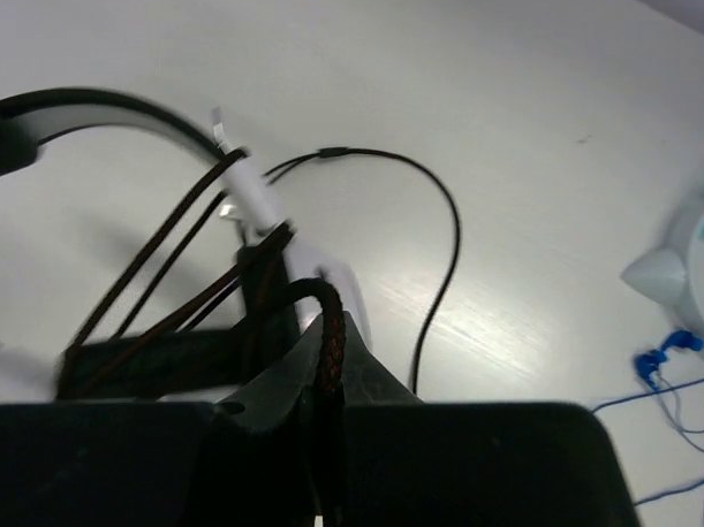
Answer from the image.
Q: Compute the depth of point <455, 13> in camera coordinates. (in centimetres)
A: Roughly 46.0 centimetres.
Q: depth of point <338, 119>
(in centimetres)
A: Roughly 42.0 centimetres.
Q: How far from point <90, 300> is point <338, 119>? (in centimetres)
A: Roughly 26.3 centimetres.
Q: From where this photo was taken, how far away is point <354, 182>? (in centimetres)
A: Roughly 40.7 centimetres.
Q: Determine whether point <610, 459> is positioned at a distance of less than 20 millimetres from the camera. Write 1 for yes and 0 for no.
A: 0
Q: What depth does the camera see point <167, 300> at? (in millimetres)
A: Roughly 368 millimetres.
